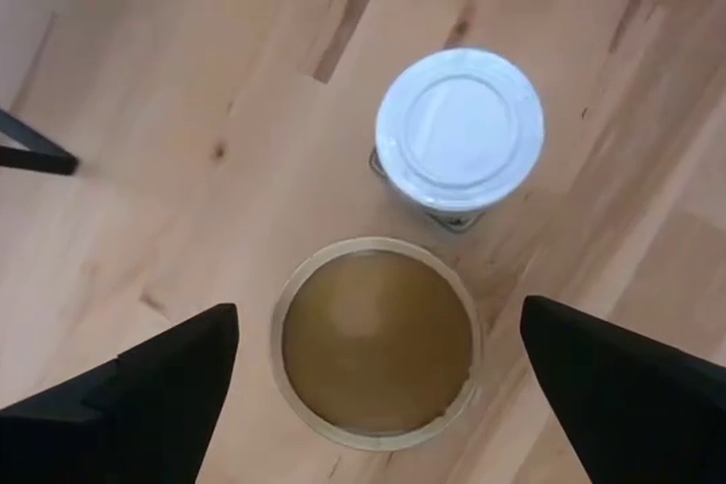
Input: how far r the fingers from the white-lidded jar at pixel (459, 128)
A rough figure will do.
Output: Around 6 centimeters, I'd say.
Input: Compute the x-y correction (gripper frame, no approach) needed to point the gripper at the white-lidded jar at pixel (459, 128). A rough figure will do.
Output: It's 2 centimeters to the right and 5 centimeters up.
